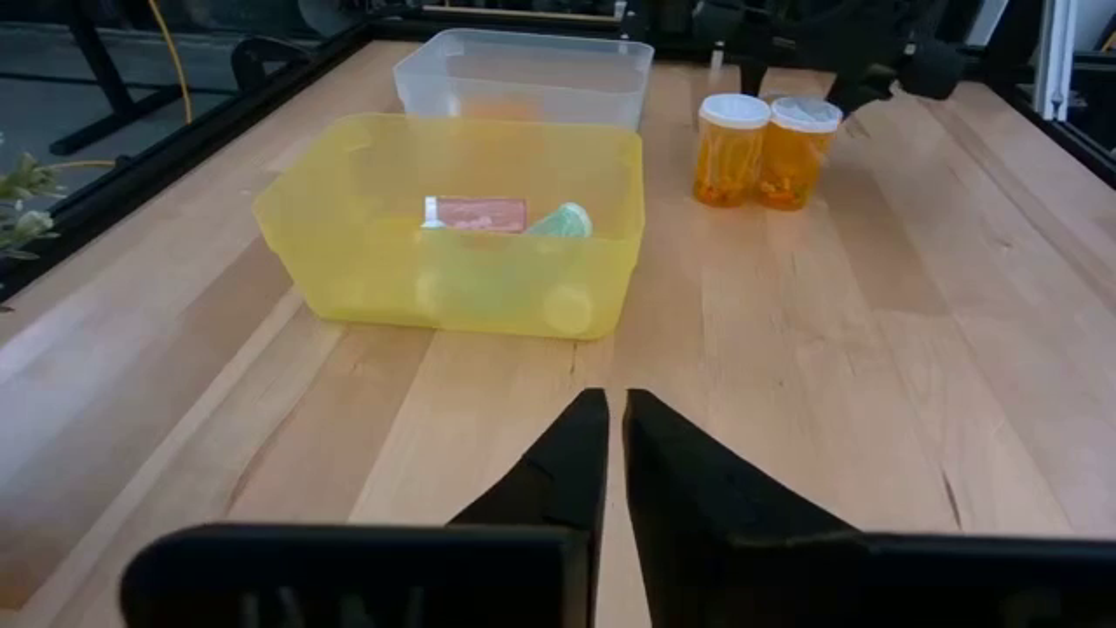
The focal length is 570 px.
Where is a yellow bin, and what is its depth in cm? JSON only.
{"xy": [381, 271], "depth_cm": 27.9}
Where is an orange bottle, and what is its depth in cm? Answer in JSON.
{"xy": [734, 114], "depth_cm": 37.5}
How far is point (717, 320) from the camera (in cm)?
32.0
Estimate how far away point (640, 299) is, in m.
0.332
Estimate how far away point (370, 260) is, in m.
0.275
